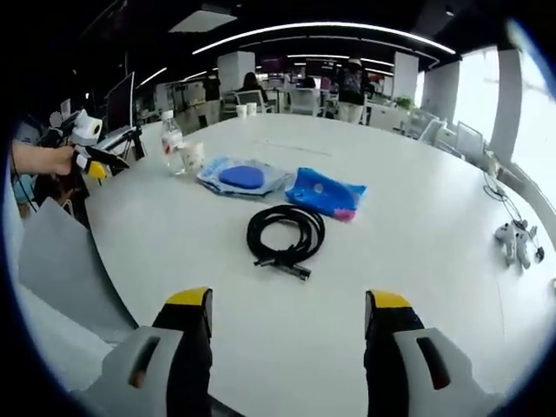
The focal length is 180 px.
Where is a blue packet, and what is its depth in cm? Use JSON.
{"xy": [324, 192], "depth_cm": 32.7}
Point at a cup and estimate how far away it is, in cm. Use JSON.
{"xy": [192, 156], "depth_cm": 39.0}
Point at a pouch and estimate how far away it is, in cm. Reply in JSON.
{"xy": [242, 176], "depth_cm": 37.6}
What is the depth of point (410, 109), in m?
2.284
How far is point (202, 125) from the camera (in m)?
4.226
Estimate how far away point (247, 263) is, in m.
0.226
